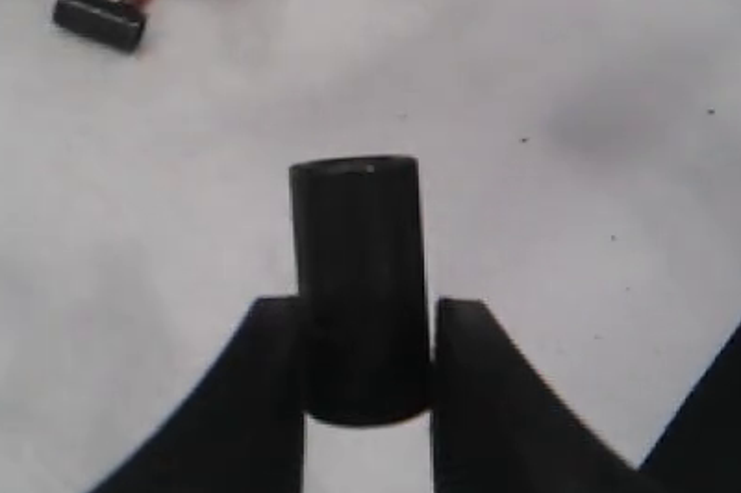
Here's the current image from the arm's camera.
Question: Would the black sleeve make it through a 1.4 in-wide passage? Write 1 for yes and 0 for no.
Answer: 1

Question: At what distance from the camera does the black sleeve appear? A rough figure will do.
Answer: About 5 in.

